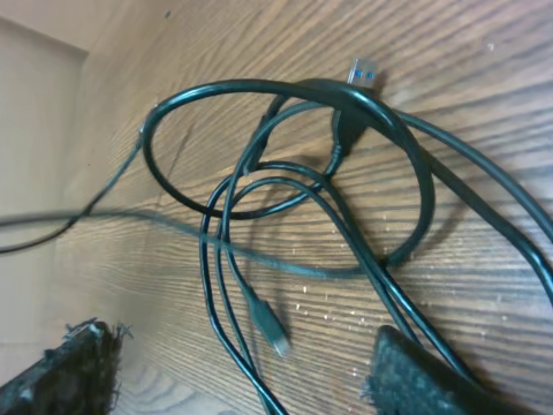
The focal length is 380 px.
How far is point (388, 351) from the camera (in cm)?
8.4
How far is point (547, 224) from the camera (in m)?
0.121
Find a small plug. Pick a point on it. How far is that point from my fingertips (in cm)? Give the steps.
Where the fingertips would meet: pixel (249, 343), depth ≈ 9.5 cm
Small plug: pixel (265, 318), depth ≈ 22.0 cm
Ahead = object depth - fingertip depth = 22.0 - 9.5 = 12.5 cm
Right of the fingertips ≈ 0.9 cm
Down from the fingertips ≈ 3.2 cm
Distance = sqrt(ahead^2 + right^2 + down^2) = sqrt(12.5^2 + 0.9^2 + 3.2^2) = 12.9 cm
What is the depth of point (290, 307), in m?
0.211
